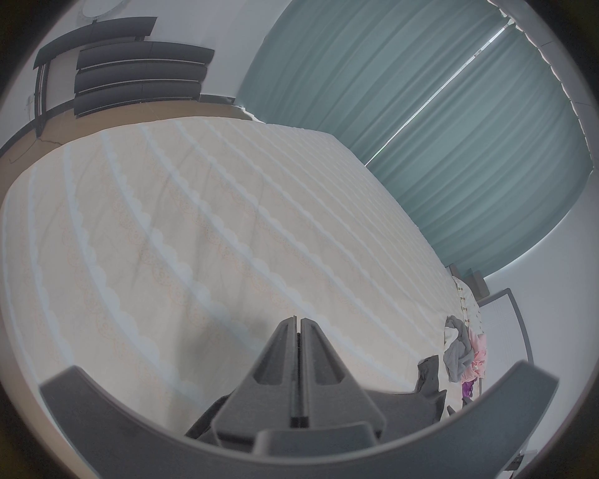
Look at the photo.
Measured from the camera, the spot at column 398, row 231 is 62 cm away.
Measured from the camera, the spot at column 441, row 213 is 109 cm away.
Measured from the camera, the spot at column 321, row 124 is 125 cm away.
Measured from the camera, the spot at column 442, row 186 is 100 cm away.
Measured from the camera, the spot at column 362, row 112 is 104 cm away.
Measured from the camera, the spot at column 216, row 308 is 15 cm away.
